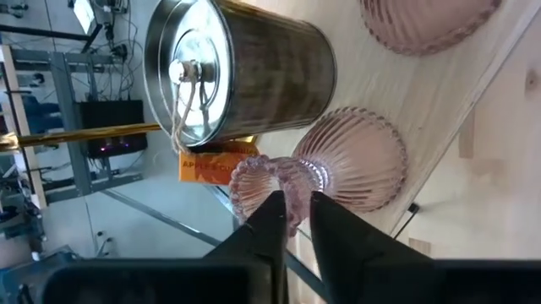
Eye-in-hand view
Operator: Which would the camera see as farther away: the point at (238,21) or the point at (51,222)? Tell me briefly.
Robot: The point at (51,222) is further.
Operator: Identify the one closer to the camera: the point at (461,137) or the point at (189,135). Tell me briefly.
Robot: That would be the point at (189,135).
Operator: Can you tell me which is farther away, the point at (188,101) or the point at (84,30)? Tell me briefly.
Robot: The point at (84,30), I'd say.
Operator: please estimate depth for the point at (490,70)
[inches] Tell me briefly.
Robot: Depth: 5.0 in.
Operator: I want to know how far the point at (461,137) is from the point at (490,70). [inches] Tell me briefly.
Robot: approx 6.1 in
